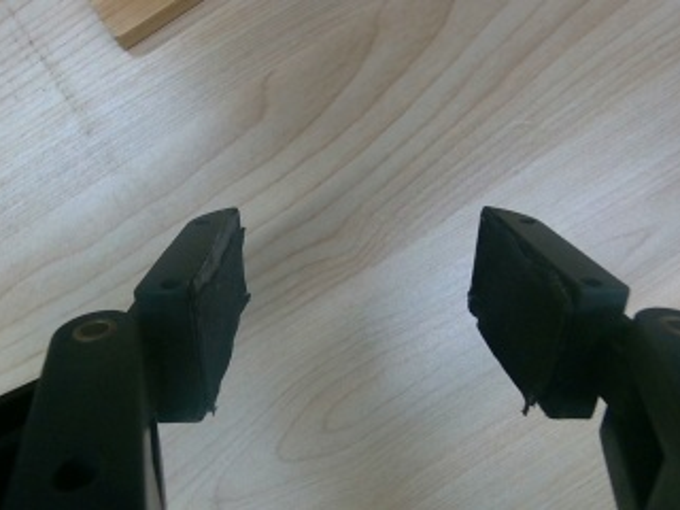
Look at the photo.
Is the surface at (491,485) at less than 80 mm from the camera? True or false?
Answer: False
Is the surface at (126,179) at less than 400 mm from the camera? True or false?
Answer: True
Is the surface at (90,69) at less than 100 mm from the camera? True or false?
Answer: False
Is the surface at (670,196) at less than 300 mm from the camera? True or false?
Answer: True
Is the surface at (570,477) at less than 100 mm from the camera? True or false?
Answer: False
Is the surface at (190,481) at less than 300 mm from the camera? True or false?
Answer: True
